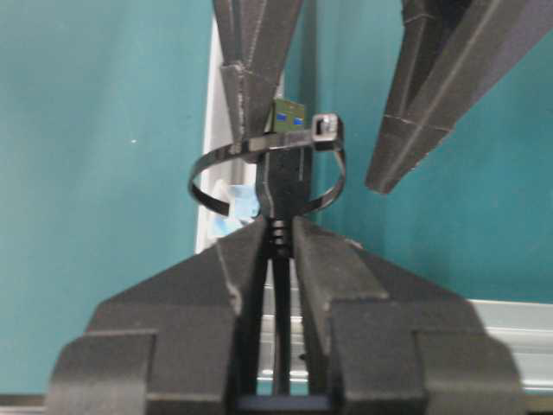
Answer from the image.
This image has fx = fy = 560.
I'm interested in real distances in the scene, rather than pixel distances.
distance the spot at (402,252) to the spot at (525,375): 6.9 cm
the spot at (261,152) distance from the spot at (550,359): 13.5 cm
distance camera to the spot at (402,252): 24.5 cm
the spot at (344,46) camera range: 28.0 cm
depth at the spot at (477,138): 27.4 cm
